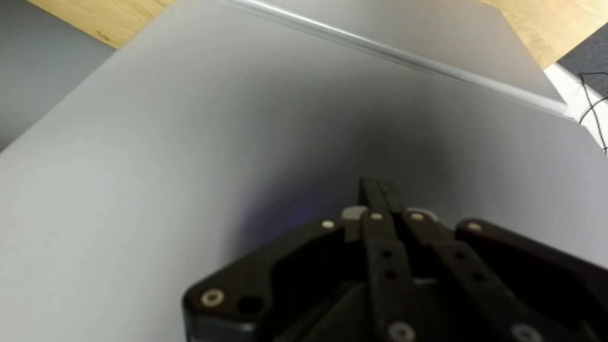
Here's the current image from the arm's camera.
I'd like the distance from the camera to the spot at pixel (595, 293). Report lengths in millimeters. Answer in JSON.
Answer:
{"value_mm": 87}
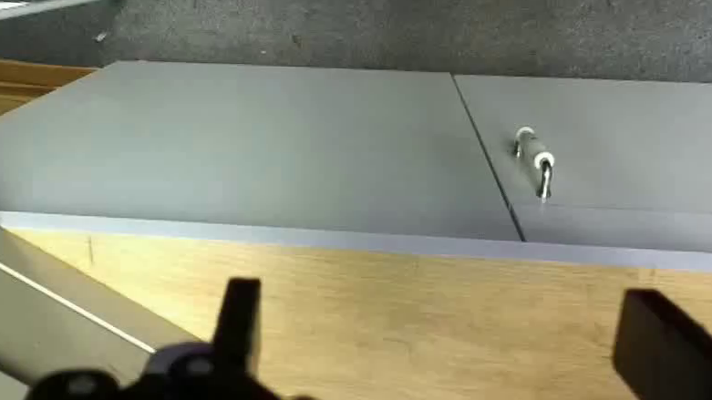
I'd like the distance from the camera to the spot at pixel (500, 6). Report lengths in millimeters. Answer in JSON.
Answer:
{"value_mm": 1190}
